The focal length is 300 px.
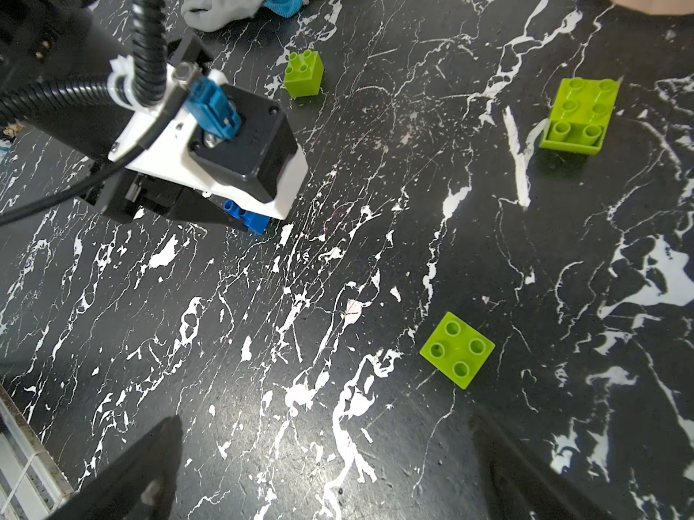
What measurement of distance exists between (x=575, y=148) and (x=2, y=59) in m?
0.295

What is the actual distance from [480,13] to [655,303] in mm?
253

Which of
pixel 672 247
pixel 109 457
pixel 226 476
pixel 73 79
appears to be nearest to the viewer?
pixel 73 79

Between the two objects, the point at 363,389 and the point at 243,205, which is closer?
the point at 243,205

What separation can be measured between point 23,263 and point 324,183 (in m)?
0.449

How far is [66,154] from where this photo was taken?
42.7 centimetres

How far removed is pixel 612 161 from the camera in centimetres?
21.1

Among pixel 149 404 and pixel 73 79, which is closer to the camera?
pixel 73 79

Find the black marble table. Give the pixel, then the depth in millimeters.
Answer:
(329, 278), 246 millimeters

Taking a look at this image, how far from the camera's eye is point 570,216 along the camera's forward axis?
20.9cm

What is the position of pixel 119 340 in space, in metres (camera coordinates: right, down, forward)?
(-0.239, 0.079, 0.296)

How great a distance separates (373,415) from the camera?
208 mm

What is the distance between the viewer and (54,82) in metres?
0.103

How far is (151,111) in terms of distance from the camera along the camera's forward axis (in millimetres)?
104

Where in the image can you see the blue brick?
(250,220)

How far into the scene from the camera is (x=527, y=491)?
0.250 ft

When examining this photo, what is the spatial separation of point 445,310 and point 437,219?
0.065 m

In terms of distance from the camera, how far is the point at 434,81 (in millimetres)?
269

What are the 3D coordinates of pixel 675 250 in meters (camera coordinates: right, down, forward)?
(0.193, -0.005, 0.188)
